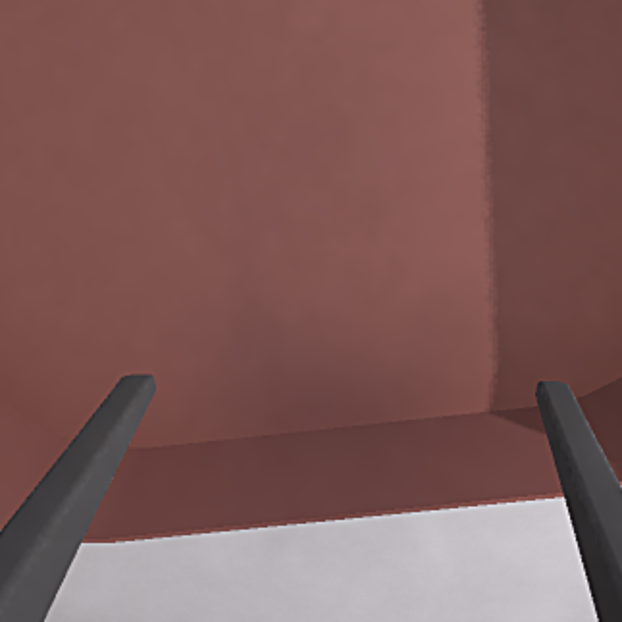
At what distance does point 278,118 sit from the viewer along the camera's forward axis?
9.19 inches

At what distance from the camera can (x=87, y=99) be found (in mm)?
236

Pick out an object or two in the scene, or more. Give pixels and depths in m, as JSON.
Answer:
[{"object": "bin", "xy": [324, 108], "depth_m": 0.230}]

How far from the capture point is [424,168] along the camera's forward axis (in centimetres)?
23.8

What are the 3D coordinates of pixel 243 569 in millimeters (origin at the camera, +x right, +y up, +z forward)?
(-36, -142, 365)

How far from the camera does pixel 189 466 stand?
0.301 m

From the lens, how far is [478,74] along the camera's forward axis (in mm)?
218

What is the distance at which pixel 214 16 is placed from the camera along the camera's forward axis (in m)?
0.218

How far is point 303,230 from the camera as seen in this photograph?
0.836ft

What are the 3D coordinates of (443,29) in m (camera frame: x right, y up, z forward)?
(0.046, 0.097, 0.212)

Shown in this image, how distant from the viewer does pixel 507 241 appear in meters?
0.250

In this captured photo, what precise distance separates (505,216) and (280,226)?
0.090m
